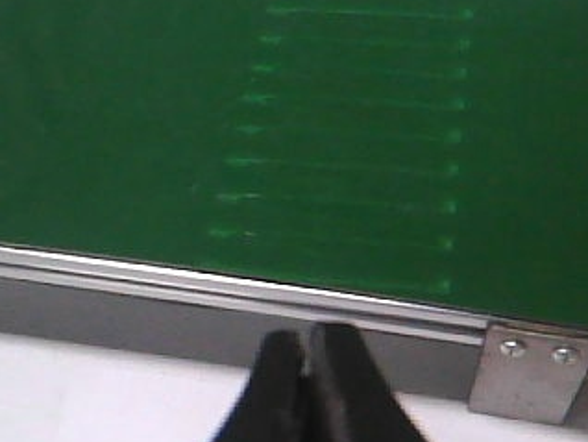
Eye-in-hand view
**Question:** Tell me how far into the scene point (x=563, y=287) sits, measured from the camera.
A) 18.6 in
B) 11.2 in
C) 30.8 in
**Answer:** B

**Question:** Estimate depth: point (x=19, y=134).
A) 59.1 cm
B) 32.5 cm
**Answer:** B

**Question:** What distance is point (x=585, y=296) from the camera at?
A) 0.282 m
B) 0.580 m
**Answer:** A

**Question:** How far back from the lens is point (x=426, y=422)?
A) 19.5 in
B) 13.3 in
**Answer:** B

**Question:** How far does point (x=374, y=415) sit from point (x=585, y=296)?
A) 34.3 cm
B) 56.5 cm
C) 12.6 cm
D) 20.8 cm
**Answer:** D

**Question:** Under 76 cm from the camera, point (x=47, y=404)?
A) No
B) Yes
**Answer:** B

